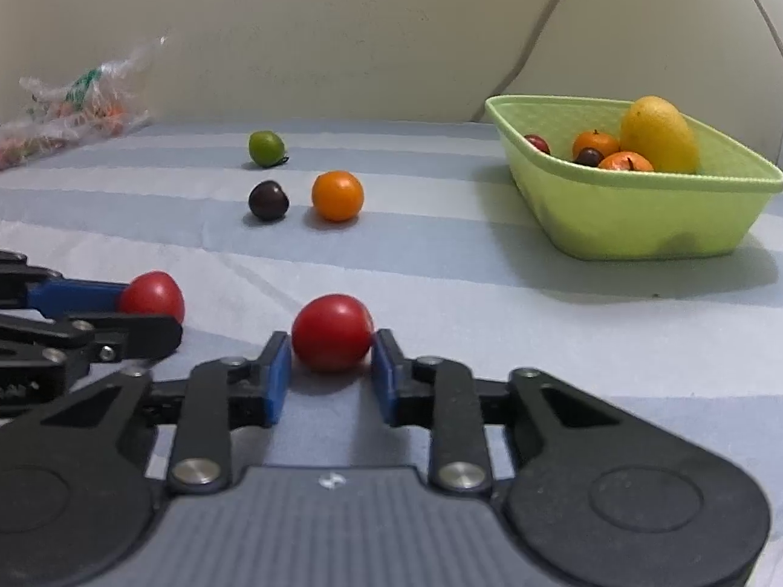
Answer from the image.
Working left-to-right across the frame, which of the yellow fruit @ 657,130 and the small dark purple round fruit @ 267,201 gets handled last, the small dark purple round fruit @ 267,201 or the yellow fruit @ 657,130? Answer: the yellow fruit
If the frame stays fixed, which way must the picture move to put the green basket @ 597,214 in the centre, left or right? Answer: left
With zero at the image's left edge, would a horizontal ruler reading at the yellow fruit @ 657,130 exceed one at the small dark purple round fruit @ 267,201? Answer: yes
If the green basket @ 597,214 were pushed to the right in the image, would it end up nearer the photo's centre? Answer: no
